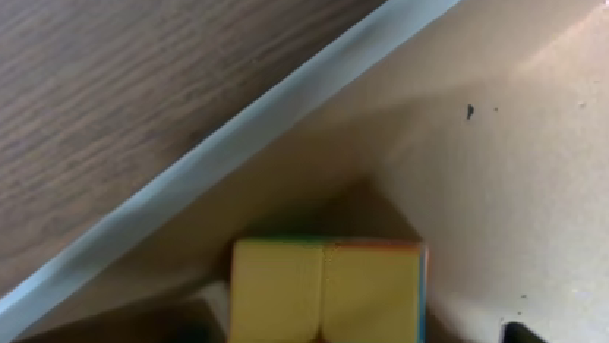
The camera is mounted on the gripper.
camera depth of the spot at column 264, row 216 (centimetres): 12.9
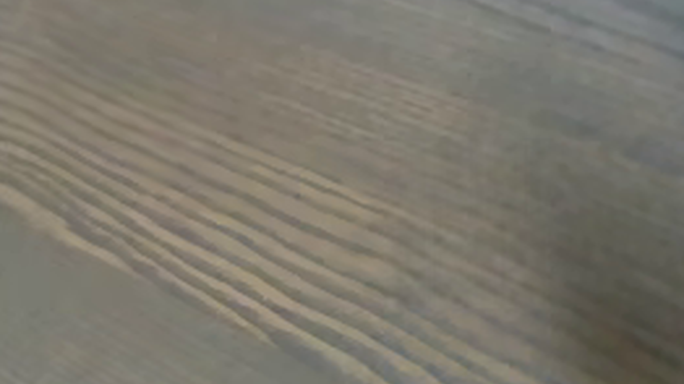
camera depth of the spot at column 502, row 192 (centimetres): 37.0
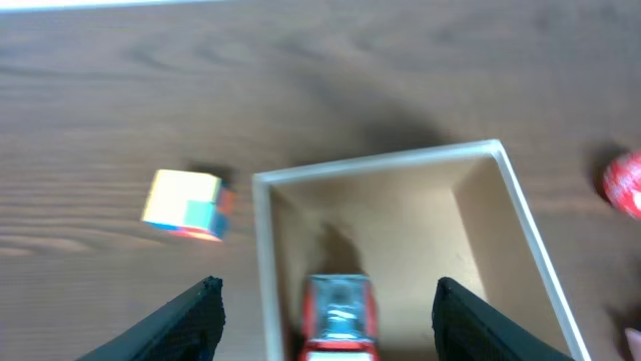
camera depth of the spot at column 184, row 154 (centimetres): 35.8
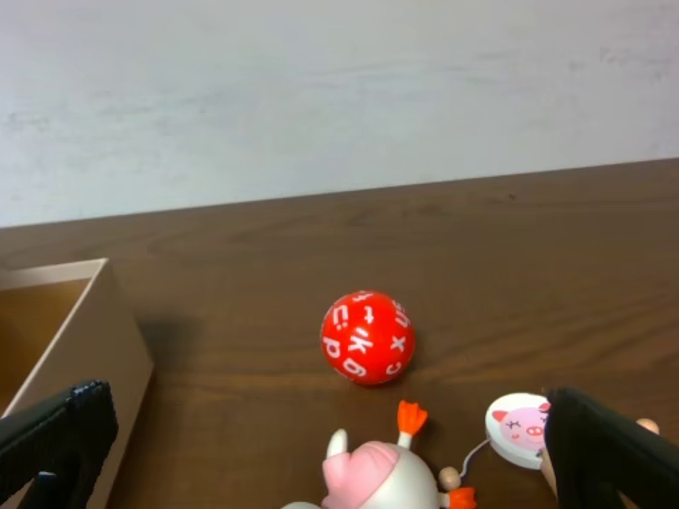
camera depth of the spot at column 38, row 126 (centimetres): 56.5
